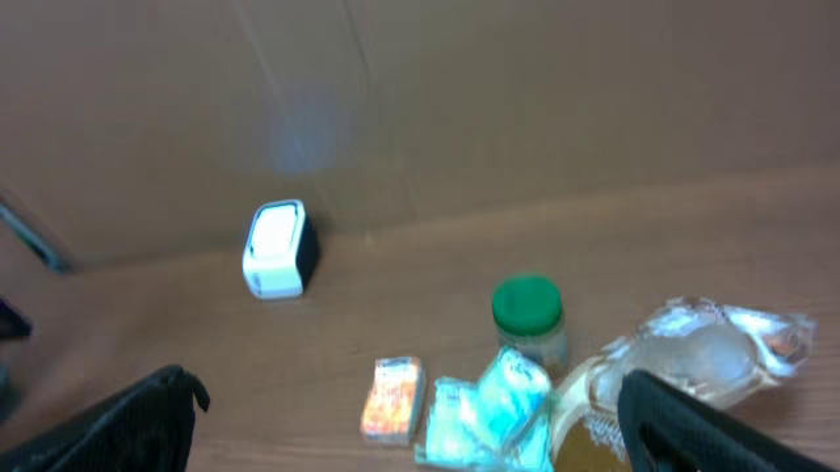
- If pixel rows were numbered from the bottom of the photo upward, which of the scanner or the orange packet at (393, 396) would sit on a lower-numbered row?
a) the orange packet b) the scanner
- a
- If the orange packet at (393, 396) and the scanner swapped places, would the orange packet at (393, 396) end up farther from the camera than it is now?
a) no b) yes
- b
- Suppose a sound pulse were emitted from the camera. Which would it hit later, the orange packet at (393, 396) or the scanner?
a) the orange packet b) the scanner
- b
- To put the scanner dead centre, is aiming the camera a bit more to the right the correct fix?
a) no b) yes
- a
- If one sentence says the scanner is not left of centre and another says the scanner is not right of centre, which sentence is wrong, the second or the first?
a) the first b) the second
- a
